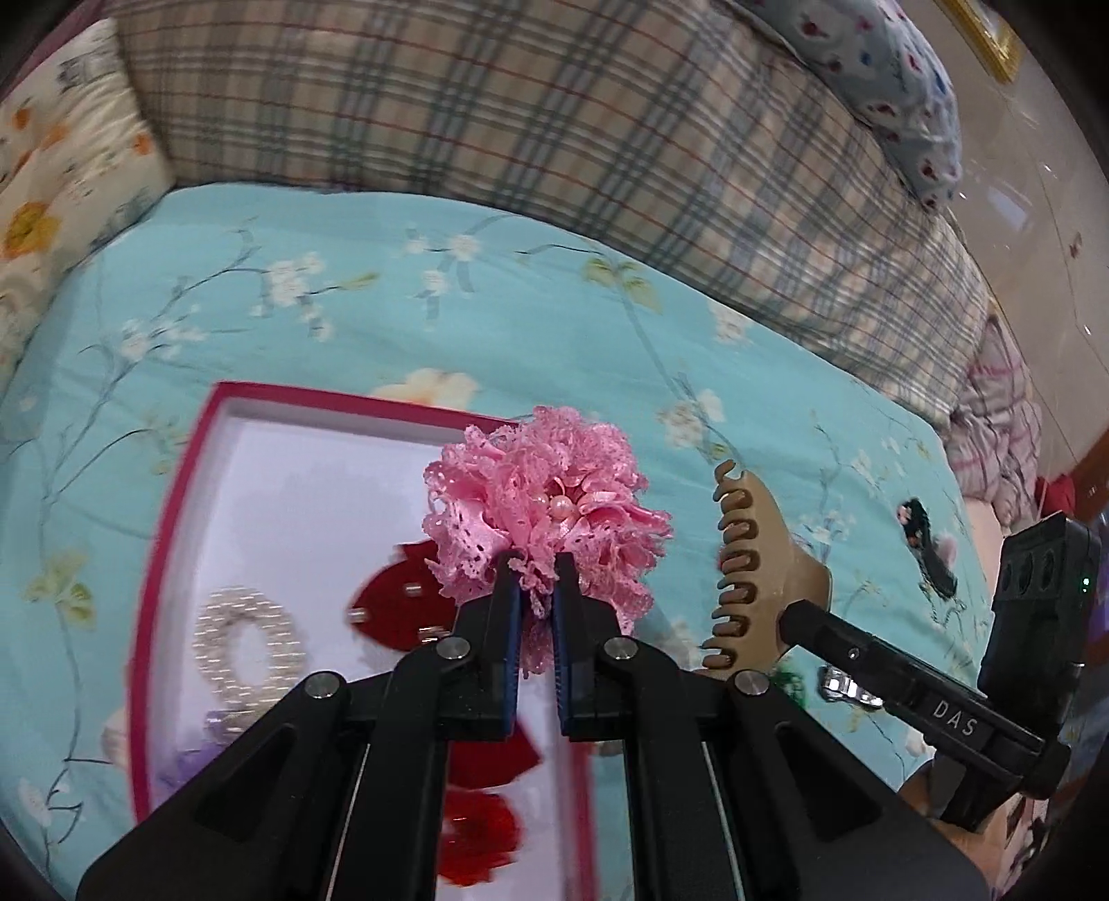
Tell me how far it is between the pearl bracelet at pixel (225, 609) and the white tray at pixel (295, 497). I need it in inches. 2.9 inches
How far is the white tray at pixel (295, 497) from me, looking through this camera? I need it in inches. 8.2 inches
